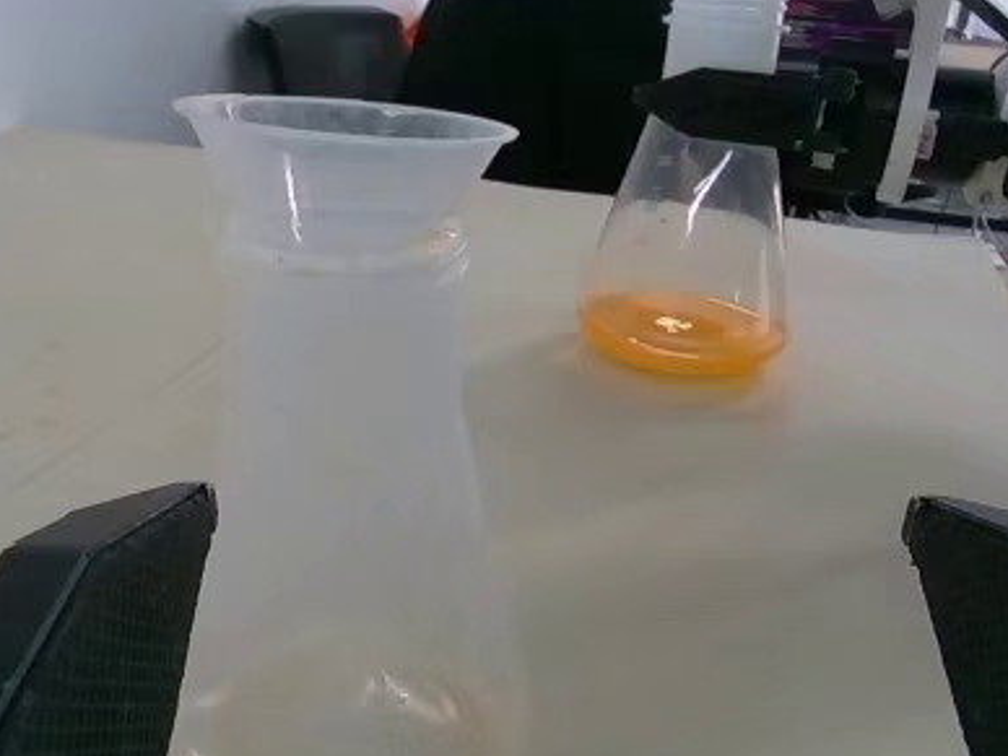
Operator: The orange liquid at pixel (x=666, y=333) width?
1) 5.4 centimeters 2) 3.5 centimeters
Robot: 2)
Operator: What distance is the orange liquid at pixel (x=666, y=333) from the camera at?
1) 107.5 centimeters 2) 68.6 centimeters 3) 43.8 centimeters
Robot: 3)
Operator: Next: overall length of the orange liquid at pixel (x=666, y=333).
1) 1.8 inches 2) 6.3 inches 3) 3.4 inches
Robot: 3)
